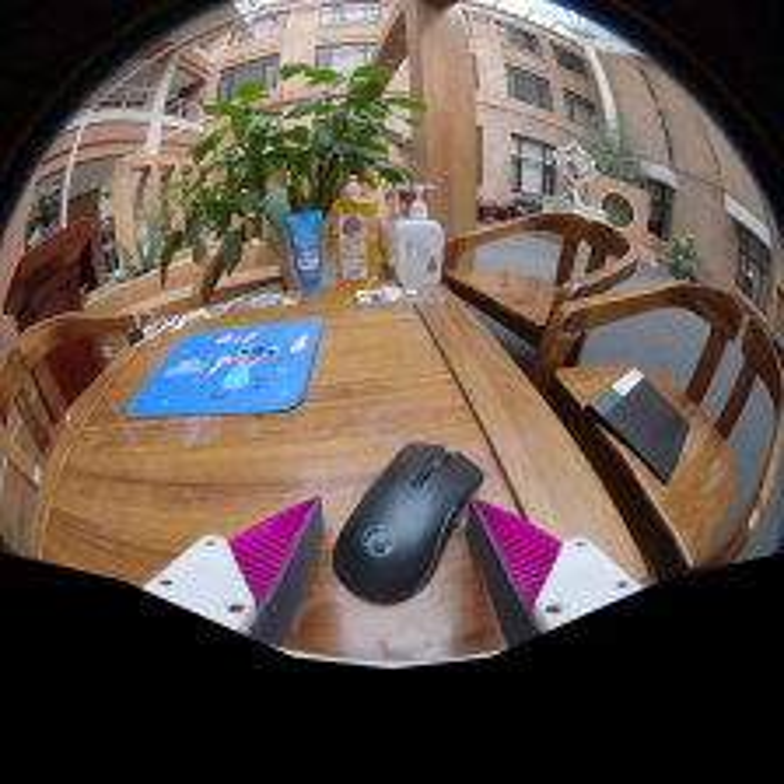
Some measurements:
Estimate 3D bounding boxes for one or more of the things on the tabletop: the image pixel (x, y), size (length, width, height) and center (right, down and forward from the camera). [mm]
black computer mouse: [390, 547]; [105, 56, 37]; [10, 80, 174] mm

